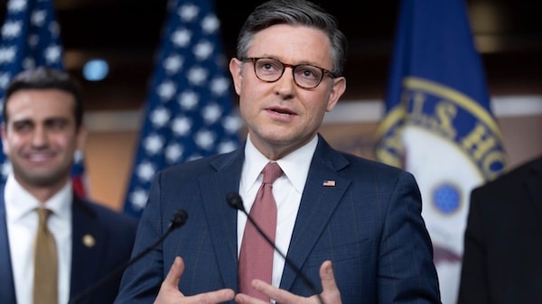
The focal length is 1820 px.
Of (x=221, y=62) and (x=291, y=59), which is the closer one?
(x=291, y=59)

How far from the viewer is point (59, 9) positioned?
31.9ft

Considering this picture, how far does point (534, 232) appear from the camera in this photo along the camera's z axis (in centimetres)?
502

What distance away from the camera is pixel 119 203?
1013cm

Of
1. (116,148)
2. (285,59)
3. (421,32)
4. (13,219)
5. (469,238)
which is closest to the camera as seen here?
(285,59)

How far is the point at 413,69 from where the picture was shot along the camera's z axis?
753cm

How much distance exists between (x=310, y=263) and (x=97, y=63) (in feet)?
20.9

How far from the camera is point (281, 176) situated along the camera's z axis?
4152 mm

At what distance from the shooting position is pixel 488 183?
540 cm

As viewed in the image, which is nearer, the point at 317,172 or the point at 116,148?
the point at 317,172

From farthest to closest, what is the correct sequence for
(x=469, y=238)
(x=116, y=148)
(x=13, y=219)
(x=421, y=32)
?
1. (x=116, y=148)
2. (x=421, y=32)
3. (x=13, y=219)
4. (x=469, y=238)

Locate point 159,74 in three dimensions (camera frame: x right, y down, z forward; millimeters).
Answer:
(-507, -353, 8273)

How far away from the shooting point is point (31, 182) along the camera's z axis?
21.0ft

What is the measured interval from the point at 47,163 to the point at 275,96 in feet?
8.21

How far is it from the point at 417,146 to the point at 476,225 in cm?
213

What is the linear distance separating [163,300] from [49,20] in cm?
489

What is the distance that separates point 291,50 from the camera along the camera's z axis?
4.02 metres

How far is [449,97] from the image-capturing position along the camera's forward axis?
7437 millimetres

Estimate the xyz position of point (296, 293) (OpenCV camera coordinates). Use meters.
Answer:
(0.05, 0.29, 3.76)

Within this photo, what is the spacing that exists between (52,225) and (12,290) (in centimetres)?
48

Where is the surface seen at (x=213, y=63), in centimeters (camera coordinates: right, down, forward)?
(-26, -40, 828)

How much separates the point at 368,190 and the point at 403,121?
3393 mm

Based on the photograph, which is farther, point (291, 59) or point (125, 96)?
point (125, 96)
